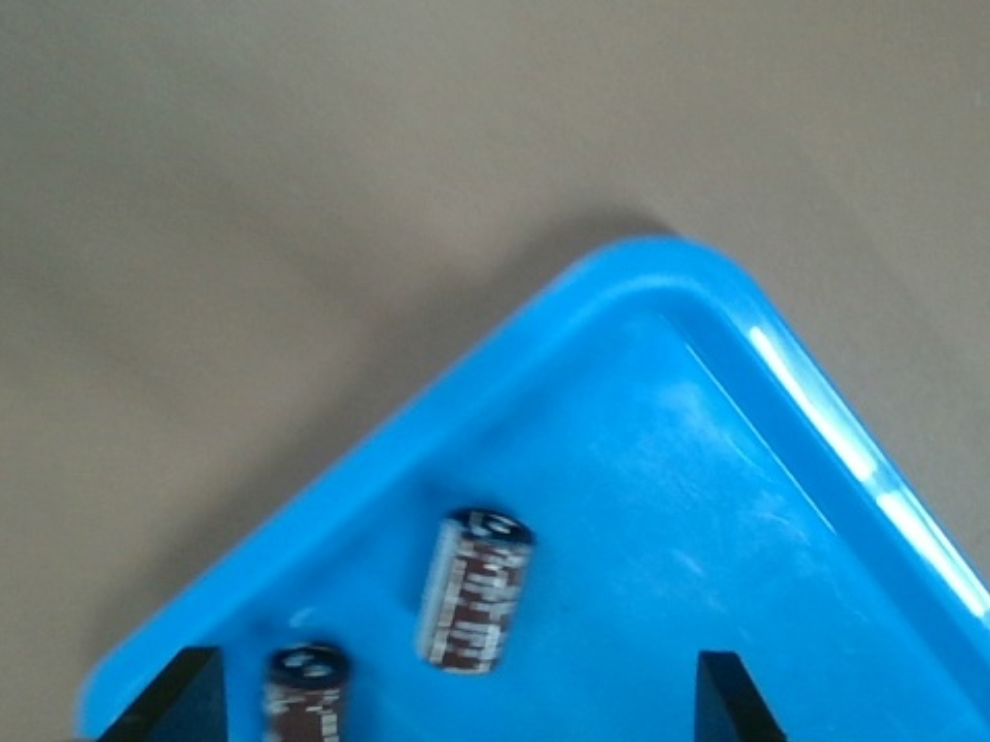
Q1. For alignment with the electrolytic capacitor at (308, 672), would you move the gripper left or right?
A. right B. left
A1. B.

Q2. For alignment with the blue tray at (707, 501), would you move the gripper left or right?
A. left B. right
A2. B.

Q3. how far ahead of the gripper tips is the electrolytic capacitor at (308, 672) along its axis
A. 2.2 centimetres B. 5.9 centimetres C. 3.6 centimetres D. 9.6 centimetres
A3. D.

